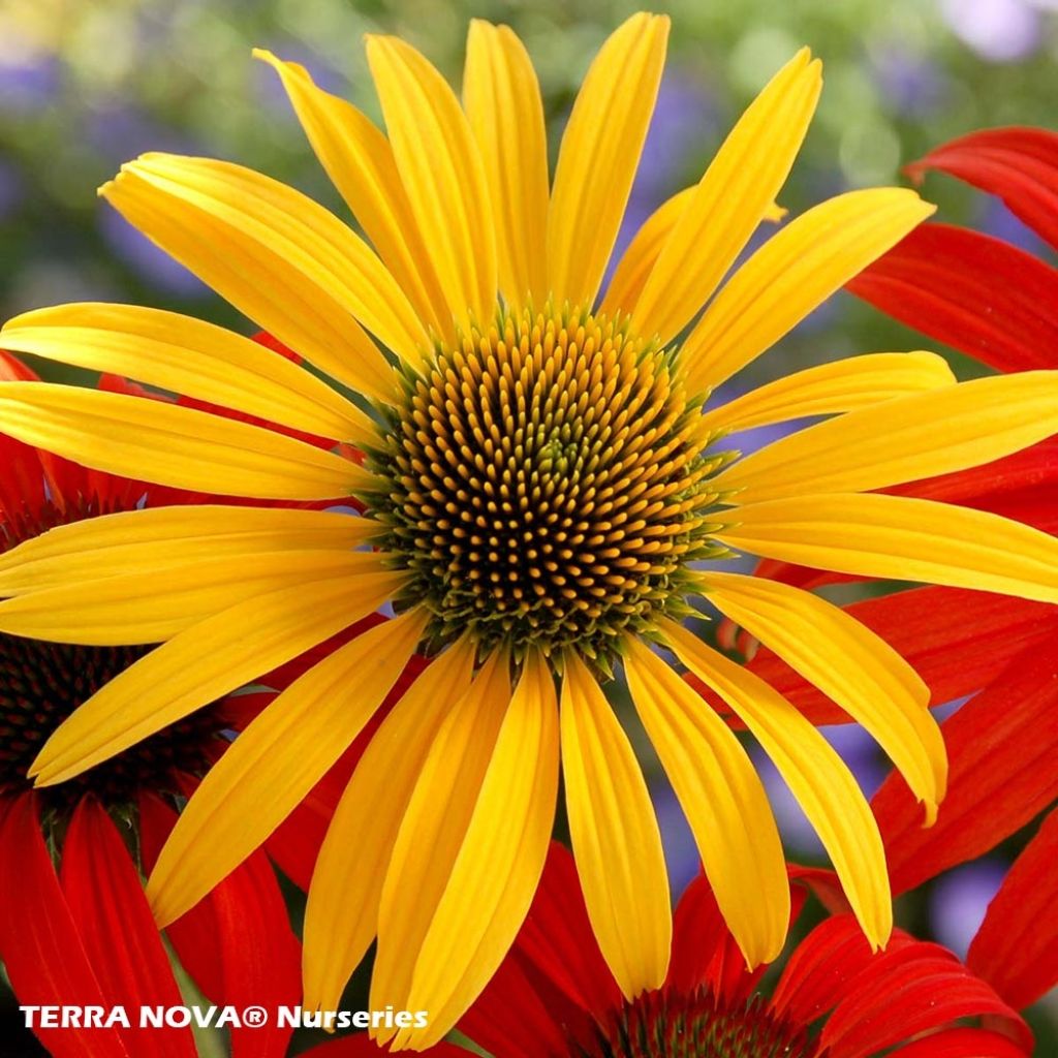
the spiky orange disc florets camera depth: 214 mm
the spiky orange disc florets at (545, 483) to the red flower petal at (566, 938) straight line: 48 mm
the yellow petal with orange tint at (208, 666) distance from viewpoint: 197 mm
sensor-to-red flower petal at (566, 938) distance: 222 mm
